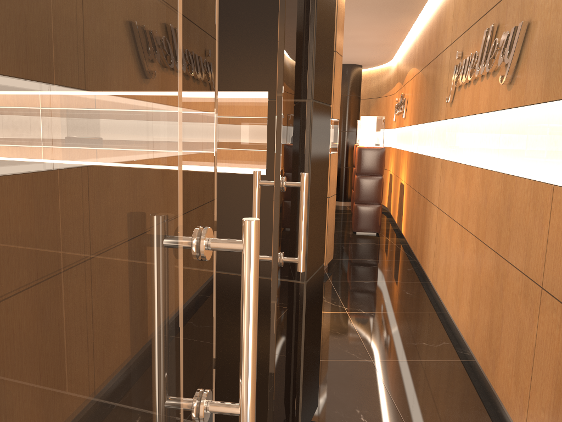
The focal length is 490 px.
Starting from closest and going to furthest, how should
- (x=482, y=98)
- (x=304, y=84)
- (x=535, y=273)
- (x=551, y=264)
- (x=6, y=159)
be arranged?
1. (x=6, y=159)
2. (x=304, y=84)
3. (x=551, y=264)
4. (x=535, y=273)
5. (x=482, y=98)

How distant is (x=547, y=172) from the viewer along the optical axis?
96.1 inches

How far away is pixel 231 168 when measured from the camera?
2.44 m

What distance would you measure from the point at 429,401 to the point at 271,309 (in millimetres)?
2062

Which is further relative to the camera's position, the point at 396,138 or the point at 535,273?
the point at 396,138

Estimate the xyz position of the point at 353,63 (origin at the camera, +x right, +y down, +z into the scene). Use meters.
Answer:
(1.65, -3.37, 11.14)

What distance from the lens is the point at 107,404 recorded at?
0.41 metres

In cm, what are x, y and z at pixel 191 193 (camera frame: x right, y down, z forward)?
(-11, -2, 61)

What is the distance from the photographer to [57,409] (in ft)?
1.10

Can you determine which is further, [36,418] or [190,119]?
[190,119]

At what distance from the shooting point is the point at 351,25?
24.1ft

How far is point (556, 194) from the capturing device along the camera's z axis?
2316 millimetres

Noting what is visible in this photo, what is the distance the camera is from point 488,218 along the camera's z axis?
3.37 meters

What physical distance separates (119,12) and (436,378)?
3.51m

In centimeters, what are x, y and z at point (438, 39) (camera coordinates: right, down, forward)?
(182, -198, 564)

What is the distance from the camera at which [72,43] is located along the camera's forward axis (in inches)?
13.0

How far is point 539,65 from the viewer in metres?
2.60

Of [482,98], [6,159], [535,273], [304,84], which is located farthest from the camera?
[482,98]

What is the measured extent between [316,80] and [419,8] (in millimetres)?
4747

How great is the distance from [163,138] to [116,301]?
177 mm

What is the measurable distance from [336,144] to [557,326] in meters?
3.99

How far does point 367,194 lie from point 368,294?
3.34 meters

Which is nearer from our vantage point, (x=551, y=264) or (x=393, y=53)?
(x=551, y=264)
